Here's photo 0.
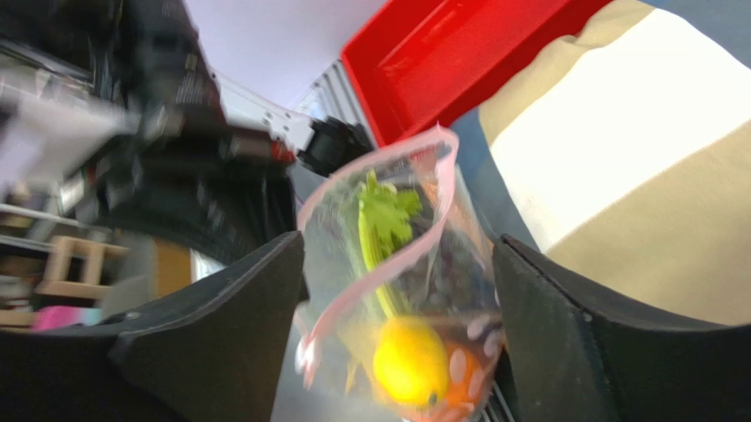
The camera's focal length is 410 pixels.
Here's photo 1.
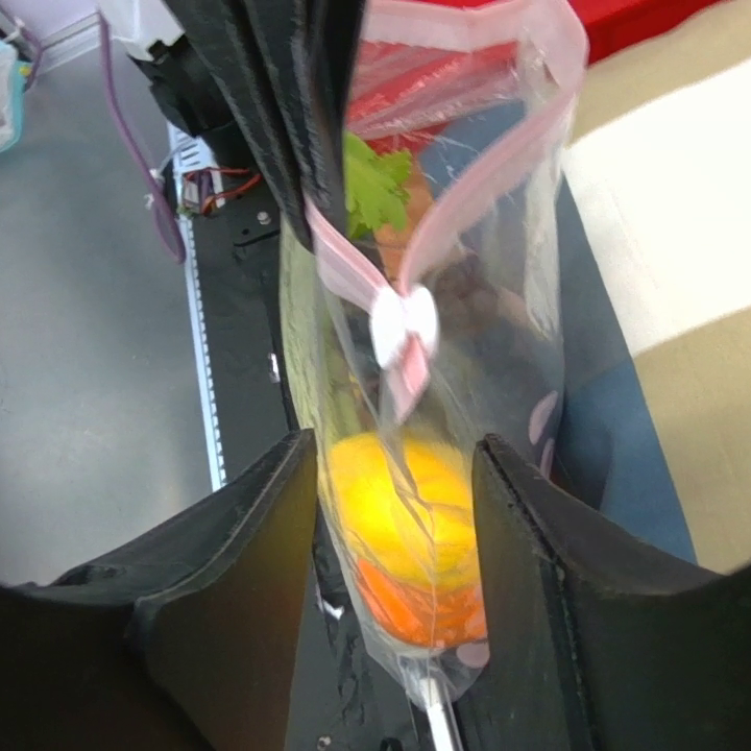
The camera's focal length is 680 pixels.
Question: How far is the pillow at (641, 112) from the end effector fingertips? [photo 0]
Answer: The pillow at (641, 112) lies roughly 26 cm from the fingertips.

